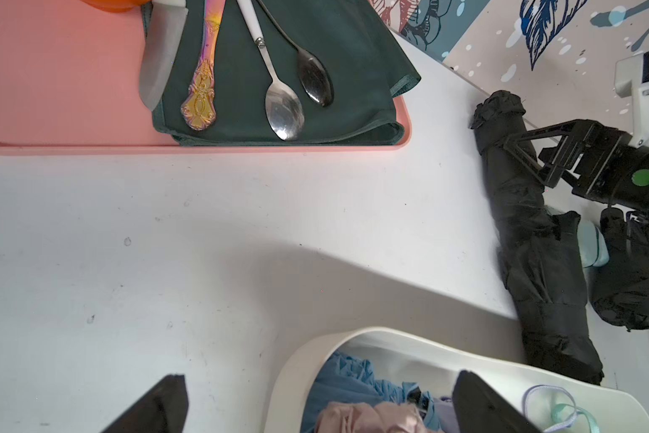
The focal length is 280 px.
Q: Camera view: the pink tray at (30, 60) left or right of the gripper?
A: left
Q: Along the tool's pointing axis, how far past the tip is the pink tray (cm)? Roughly is fine. Leave out the unit.
A: 16
Q: I need the offset from my fingertips to the green cloth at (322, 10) along my own left/right, up/down and forward/back axes. Use cm. Roughly is fine.
A: right by 0; up by 14; forward by 32
